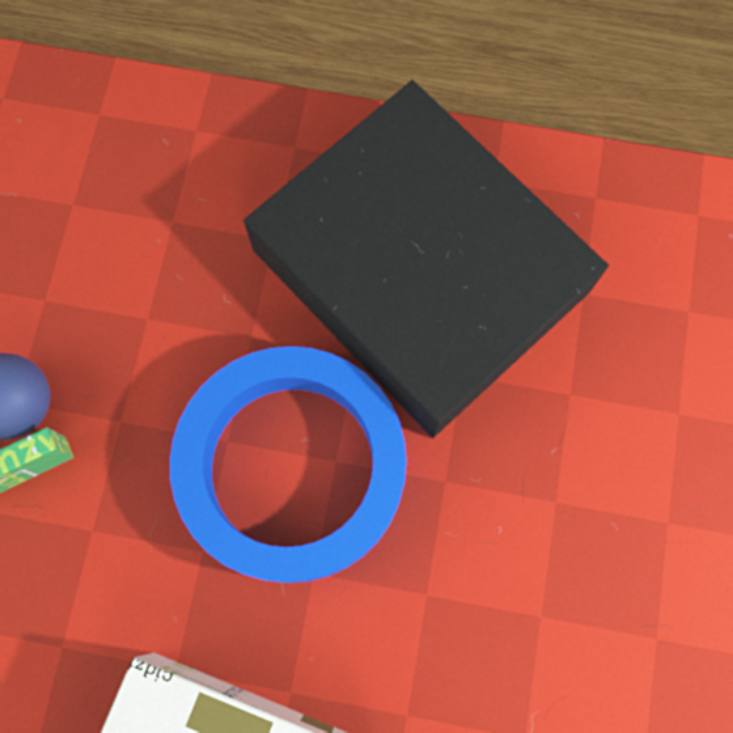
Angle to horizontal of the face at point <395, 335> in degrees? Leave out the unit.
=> 0
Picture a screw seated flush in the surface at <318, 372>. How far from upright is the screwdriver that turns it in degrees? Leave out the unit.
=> 0
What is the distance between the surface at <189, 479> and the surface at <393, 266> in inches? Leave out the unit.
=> 5.2
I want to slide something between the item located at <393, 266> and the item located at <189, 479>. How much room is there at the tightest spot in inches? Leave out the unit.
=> 0.2
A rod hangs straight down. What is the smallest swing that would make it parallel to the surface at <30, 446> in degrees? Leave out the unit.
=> 90
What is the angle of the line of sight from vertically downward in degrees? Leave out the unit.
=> 15
